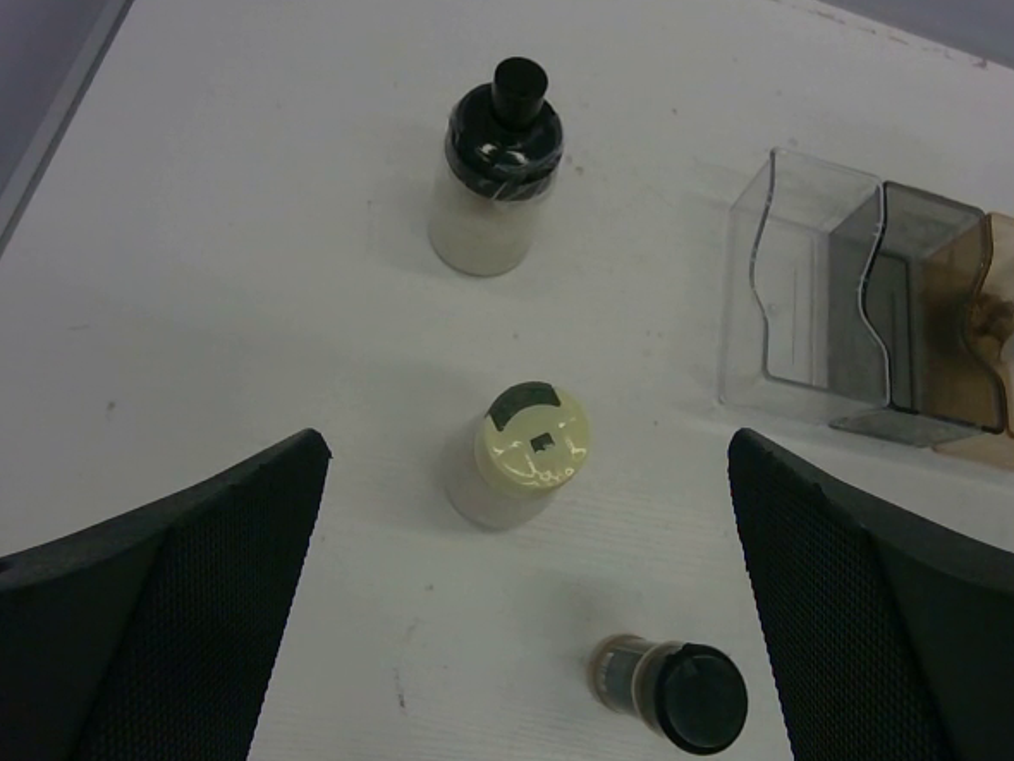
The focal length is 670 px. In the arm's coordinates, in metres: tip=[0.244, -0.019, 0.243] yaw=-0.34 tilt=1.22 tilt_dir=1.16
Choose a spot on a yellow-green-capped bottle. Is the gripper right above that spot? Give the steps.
Yellow-green-capped bottle: at (531, 450)
Where the gripper would land: (441, 563)
Gap right in the image: about 0.028 m
Gap up in the image: about 0.038 m
Image right, in the arm's axes = (cos(yaw), sin(yaw)) = (cos(-0.34), sin(-0.34)) = (0.943, -0.333)
Image up, in the arm's axes = (-sin(yaw), cos(yaw)) = (0.333, 0.943)
Move = gap right * image right + gap up * image up = 0.028 * (0.943, -0.333) + 0.038 * (0.333, 0.943) = (0.039, 0.027) m
Goal = tip + move = (0.244, -0.019) + (0.039, 0.027) = (0.283, 0.008) m
Distance to move = sqrt(0.039^2 + 0.027^2) = 0.047 m
Lined up (within 0.02 m)? 0.047 >= 0.02, so no
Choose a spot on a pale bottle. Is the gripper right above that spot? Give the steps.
Pale bottle: at (494, 170)
Where the gripper would land: (441, 563)
Gap right in the image: about 0.005 m
Gap up in the image: about 0.168 m
Image right, in the arm's axes = (cos(yaw), sin(yaw)) = (cos(-0.34), sin(-0.34)) = (0.943, -0.333)
Image up, in the arm's axes = (-sin(yaw), cos(yaw)) = (0.333, 0.943)
Move = gap right * image right + gap up * image up = 0.005 * (0.943, -0.333) + 0.168 * (0.333, 0.943) = (0.061, 0.157) m
Goal = tip + move = (0.244, -0.019) + (0.061, 0.157) = (0.305, 0.138) m
Distance to move = sqrt(0.061^2 + 0.157^2) = 0.168 m
Lined up (within 0.02 m)? 0.168 >= 0.02, so no
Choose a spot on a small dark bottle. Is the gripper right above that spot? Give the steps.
Small dark bottle: at (669, 694)
Where the gripper would land: (441, 563)
Gap right in the image: about 0.087 m
Gap up in the image: about -0.056 m
Image right, in the arm's axes = (cos(yaw), sin(yaw)) = (cos(-0.34), sin(-0.34)) = (0.943, -0.333)
Image up, in the arm's axes = (-sin(yaw), cos(yaw)) = (0.333, 0.943)
Move = gap right * image right + gap up * image up = 0.087 * (0.943, -0.333) + (-0.056) * (0.333, 0.943) = (0.063, -0.082) m
Goal = tip + move = (0.244, -0.019) + (0.063, -0.082) = (0.307, -0.101) m
Distance to move = sqrt(0.063^2 + (-0.082)^2) = 0.103 m
Lined up (within 0.02 m)? 0.103 >= 0.02, so no
